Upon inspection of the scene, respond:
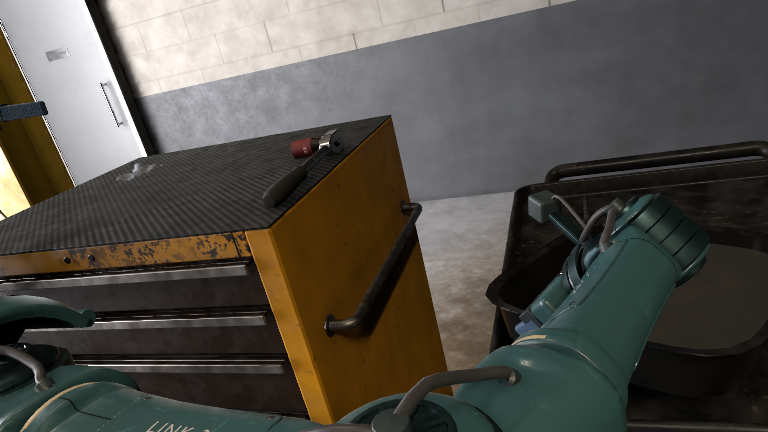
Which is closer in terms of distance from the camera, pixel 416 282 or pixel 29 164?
pixel 416 282

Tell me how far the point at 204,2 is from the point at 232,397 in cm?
335.8

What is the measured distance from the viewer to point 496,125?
332.9 centimetres

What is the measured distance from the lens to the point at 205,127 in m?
3.941

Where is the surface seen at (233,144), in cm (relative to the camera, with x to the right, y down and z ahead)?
(-37.4, -17.8, 129.4)

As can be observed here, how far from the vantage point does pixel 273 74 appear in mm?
3610

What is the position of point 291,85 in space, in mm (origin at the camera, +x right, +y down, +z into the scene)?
(-641, -904, 3607)

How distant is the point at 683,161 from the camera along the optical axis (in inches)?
44.09

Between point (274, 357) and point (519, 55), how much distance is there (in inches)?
110.25

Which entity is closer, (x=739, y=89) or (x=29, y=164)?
(x=29, y=164)

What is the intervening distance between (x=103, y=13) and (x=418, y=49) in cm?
235.3

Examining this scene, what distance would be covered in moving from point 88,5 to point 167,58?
25.13 inches

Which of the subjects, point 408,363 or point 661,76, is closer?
point 408,363

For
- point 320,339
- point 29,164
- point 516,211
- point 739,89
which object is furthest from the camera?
point 739,89

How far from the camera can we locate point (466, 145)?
343.7 cm

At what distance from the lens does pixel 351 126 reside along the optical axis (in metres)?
1.163

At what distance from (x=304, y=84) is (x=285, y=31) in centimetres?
36.0

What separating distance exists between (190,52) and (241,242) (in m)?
3.471

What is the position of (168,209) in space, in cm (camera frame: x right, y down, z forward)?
(-35.4, -1.1, 85.5)

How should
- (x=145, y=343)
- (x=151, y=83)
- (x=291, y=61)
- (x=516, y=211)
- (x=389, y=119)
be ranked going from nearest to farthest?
(x=145, y=343) < (x=516, y=211) < (x=389, y=119) < (x=291, y=61) < (x=151, y=83)

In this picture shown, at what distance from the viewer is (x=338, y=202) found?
873mm

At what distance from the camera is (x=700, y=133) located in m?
3.022

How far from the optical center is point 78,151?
4249 mm
